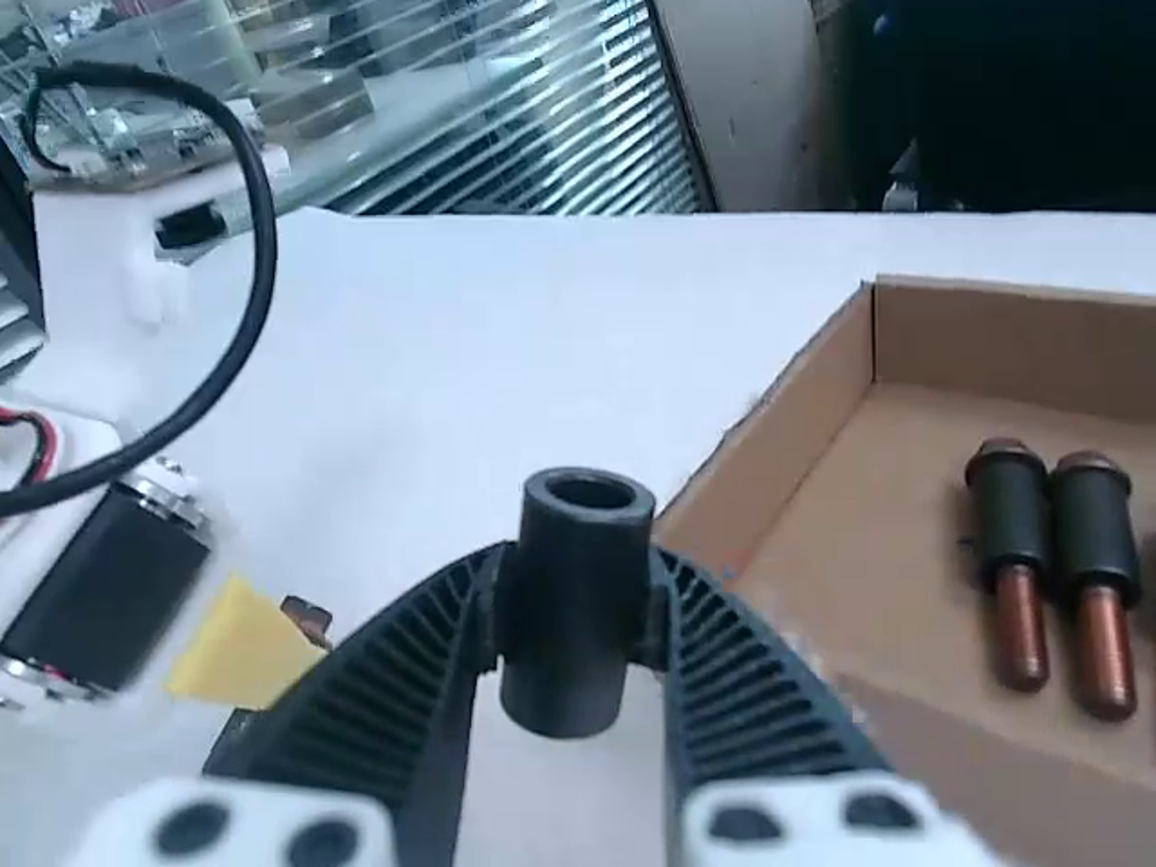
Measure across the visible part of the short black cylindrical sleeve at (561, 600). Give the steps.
Real size ≈ 2.0 cm
Endpoints: (511, 589), (646, 619)
Apparent size = √((646 - 511)² + (619 - 589)²) = 138 px
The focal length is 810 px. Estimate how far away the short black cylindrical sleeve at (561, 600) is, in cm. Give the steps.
Depth = focal length · real size / apparent size = 810 · 2.0 / 138 = 11.7 cm
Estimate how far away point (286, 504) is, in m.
0.33
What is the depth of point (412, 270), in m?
0.50
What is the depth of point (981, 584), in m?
0.22
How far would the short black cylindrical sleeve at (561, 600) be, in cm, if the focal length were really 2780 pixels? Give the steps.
Depth = focal length · real size / apparent size = 2780 · 2.0 / 138 = 40.3 cm
